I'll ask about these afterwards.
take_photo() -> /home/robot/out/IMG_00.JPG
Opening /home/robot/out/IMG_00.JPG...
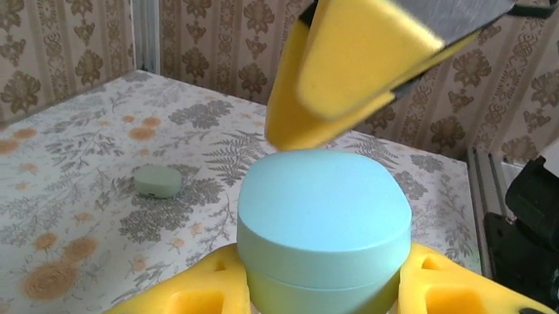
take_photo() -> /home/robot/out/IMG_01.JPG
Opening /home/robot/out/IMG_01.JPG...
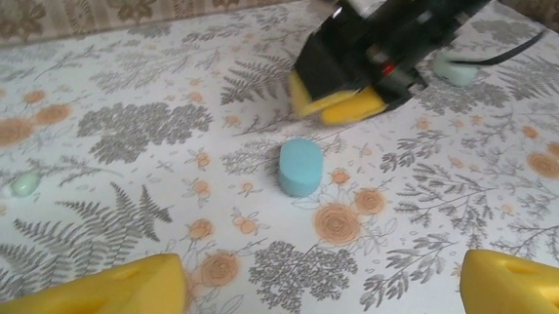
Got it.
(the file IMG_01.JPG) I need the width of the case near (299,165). 4.1 cm
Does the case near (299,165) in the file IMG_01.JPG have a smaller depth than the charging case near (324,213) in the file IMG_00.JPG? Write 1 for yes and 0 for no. 0
